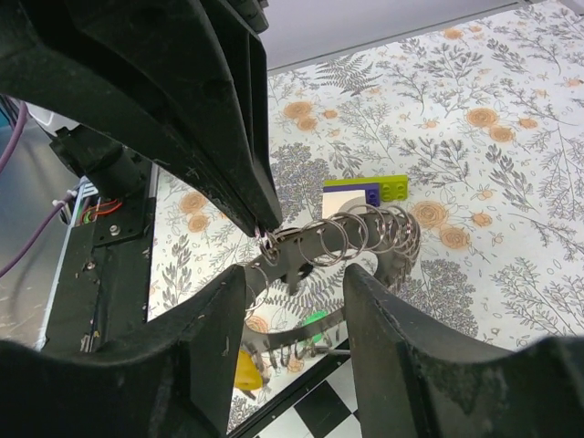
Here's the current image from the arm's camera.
Question: Horizontal alignment with the yellow key at pixel (247,373) requires moving which way, left or right? Answer in a sentence.
Answer: With respect to the fingers, the yellow key at pixel (247,373) is located on the left.

Question: To center the gripper on the block at pixel (392,182), go left or right? Answer in a sentence.
Answer: The lateral correction needed for the block at pixel (392,182) is to the right.

